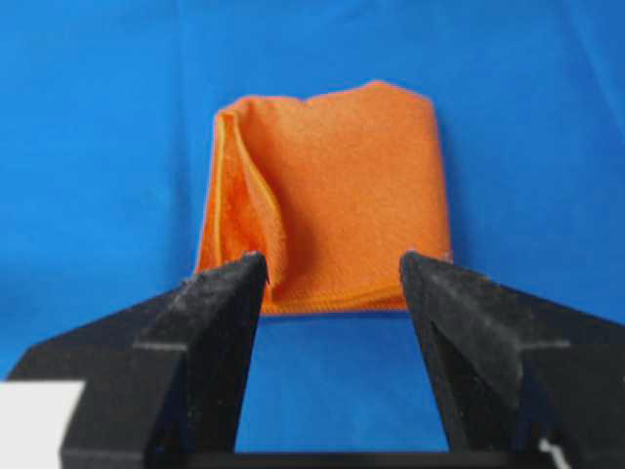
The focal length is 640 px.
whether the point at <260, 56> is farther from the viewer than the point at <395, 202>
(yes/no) yes
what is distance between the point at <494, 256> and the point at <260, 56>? 23 centimetres
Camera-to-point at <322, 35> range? 47 centimetres
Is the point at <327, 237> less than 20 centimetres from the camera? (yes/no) no
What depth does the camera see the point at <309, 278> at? 36 centimetres
